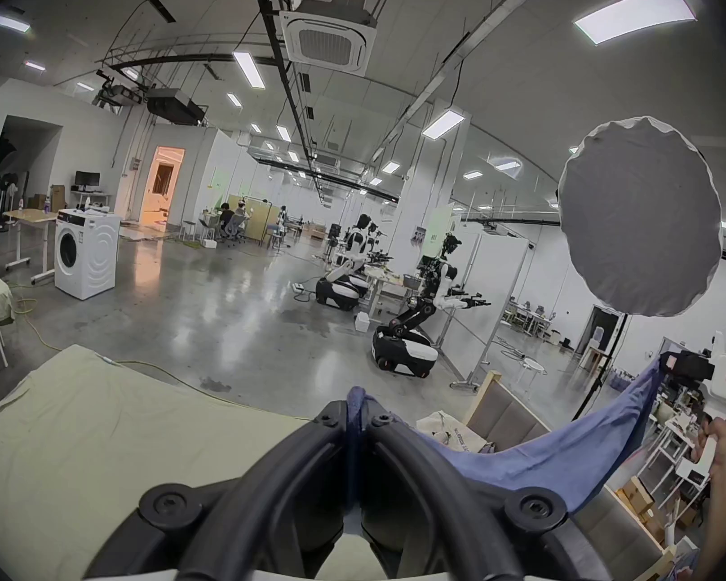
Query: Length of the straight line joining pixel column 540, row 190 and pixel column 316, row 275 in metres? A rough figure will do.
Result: 7.4 metres.
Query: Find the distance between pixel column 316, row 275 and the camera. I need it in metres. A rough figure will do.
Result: 5.8 metres.
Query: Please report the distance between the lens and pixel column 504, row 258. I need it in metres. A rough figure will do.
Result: 2.6 metres.
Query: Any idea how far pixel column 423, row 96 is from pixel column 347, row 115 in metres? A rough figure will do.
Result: 3.0 metres.
